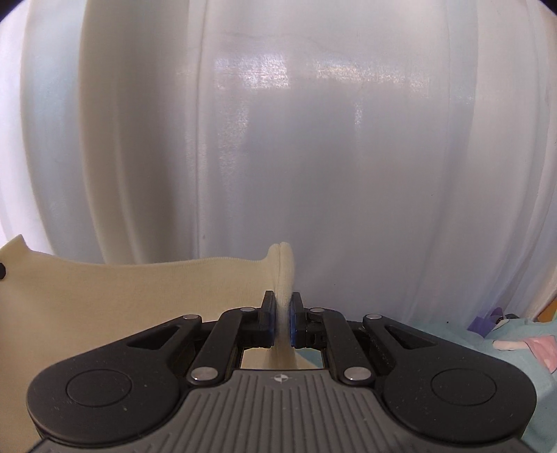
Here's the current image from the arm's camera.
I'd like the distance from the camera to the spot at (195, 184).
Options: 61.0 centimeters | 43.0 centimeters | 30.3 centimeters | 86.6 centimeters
30.3 centimeters
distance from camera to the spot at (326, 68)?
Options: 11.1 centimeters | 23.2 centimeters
23.2 centimeters
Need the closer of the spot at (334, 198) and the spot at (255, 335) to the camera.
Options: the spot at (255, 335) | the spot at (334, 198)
the spot at (255, 335)
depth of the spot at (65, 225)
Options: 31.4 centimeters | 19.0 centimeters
31.4 centimeters
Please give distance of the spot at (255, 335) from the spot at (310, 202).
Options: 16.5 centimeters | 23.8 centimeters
23.8 centimeters
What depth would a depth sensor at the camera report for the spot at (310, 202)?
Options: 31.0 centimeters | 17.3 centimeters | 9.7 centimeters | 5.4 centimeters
31.0 centimeters
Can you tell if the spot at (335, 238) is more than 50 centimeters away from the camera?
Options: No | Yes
No
